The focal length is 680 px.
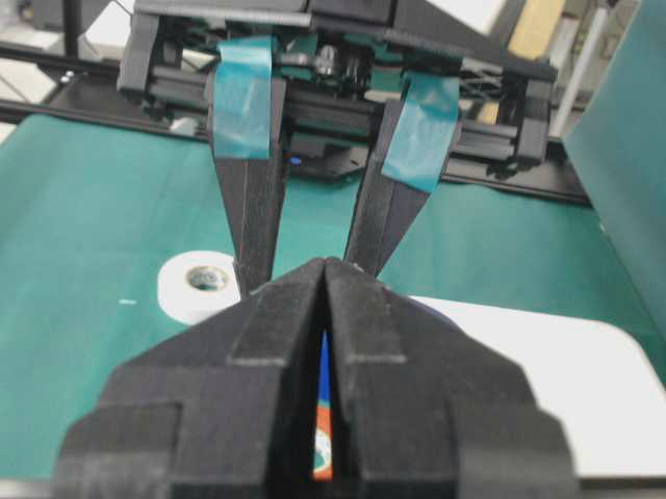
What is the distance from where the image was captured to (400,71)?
0.744 feet

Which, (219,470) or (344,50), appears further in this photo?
(344,50)

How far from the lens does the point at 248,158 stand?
21.7 cm

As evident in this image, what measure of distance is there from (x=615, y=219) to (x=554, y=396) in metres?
0.283

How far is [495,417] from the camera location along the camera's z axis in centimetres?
8.2

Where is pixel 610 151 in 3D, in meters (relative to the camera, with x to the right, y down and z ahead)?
(0.318, -0.122, 0.762)

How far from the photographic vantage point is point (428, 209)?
748mm

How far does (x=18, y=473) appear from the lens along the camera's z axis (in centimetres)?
41.6

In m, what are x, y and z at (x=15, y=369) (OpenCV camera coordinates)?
(-0.222, 0.078, 0.479)

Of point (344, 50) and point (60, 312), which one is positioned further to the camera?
point (60, 312)

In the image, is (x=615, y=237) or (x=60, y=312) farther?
(x=615, y=237)

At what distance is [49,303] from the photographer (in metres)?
0.537

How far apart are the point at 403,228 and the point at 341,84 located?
0.186ft

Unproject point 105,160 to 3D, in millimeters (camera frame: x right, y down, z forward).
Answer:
(-240, -106, 728)

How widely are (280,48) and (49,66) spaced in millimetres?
794

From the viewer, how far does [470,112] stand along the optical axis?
0.796ft

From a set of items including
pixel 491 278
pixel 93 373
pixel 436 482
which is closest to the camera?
pixel 436 482

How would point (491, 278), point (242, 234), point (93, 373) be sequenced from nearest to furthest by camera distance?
1. point (242, 234)
2. point (93, 373)
3. point (491, 278)

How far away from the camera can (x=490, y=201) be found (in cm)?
78.5

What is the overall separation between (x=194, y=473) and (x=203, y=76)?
0.187 meters

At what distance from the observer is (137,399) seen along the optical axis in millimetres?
86

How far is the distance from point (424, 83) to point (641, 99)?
1.936 ft

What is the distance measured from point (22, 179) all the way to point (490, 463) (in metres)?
0.690
